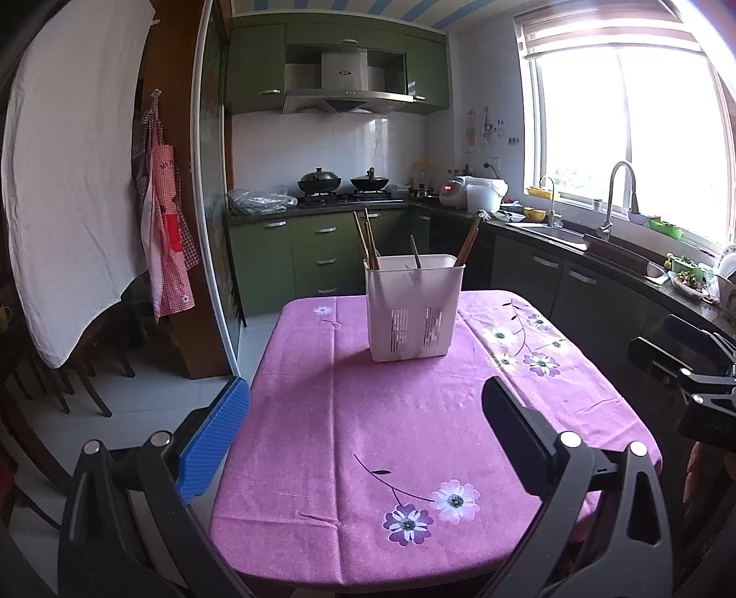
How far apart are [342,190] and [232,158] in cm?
98.7

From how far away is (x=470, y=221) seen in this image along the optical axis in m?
1.396

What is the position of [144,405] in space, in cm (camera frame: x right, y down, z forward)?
(-127.2, 59.5, 117.9)

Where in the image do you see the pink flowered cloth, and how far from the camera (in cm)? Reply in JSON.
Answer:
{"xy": [405, 428], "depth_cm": 33.4}

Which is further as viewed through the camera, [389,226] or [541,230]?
[389,226]

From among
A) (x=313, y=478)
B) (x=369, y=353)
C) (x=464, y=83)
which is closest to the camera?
(x=313, y=478)

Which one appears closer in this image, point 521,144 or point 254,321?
point 521,144

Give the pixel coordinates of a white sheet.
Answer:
[68,183]

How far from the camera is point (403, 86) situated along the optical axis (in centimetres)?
177.6

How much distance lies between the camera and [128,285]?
34.98 inches

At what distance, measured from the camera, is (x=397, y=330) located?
43.5cm

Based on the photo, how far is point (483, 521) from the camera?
7.99 inches

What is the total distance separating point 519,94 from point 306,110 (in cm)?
164.3

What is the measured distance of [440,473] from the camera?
268 mm

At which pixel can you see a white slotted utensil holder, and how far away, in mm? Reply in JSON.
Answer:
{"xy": [412, 307], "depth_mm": 417}

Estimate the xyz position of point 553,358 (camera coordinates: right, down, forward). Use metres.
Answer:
(0.349, 0.105, 0.434)

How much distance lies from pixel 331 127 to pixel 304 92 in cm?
55.8

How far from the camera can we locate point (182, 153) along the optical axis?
954mm

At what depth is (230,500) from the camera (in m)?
0.226

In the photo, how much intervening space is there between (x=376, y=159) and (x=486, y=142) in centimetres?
99.1
